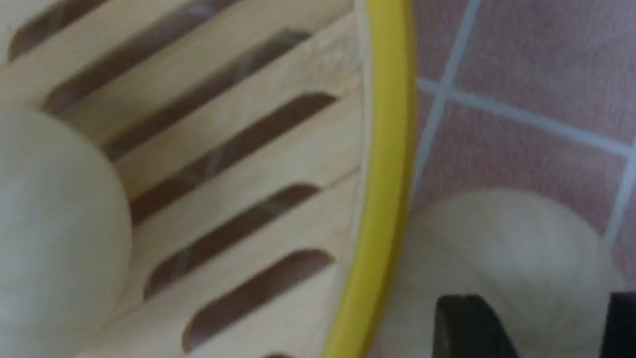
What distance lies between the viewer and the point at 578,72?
0.552 feet

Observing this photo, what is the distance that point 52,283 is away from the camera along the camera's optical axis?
10.7 centimetres

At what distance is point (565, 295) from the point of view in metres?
0.140

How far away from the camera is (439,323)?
0.112 meters

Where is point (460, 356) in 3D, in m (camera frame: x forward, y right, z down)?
(0.094, 0.020, 0.025)

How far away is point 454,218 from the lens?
5.74 inches

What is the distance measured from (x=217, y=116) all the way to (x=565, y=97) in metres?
0.086

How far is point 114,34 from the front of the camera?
0.145m

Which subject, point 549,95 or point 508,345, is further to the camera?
point 549,95

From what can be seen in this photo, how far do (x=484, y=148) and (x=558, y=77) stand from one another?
2.5 centimetres

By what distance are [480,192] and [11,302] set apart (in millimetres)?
98

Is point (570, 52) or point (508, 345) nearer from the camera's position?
point (508, 345)

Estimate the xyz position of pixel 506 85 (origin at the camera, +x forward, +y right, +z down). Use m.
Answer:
(0.167, 0.046, -0.023)

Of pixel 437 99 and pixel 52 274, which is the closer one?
pixel 52 274

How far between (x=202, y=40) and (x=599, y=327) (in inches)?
4.03

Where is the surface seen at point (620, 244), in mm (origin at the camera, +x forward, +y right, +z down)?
(169, 73, 16)

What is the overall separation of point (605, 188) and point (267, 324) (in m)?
0.090

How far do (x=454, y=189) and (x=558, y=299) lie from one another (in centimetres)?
3.8

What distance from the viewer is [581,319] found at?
14.0cm

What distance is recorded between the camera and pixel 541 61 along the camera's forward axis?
0.168 m

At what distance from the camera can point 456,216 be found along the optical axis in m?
0.146
